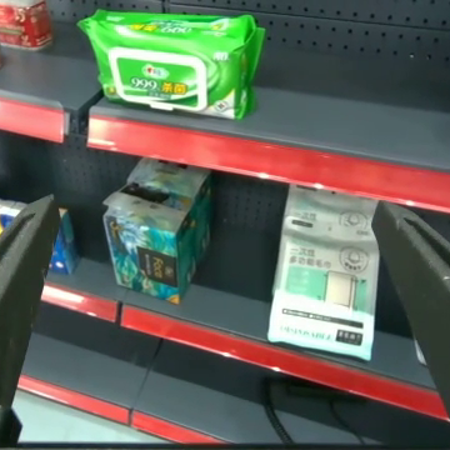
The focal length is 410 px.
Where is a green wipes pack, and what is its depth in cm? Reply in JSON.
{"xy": [176, 58], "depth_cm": 43.8}
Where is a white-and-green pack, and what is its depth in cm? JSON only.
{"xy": [329, 258], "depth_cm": 73.1}
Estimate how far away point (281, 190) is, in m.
0.832
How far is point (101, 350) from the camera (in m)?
1.063
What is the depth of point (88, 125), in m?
0.514
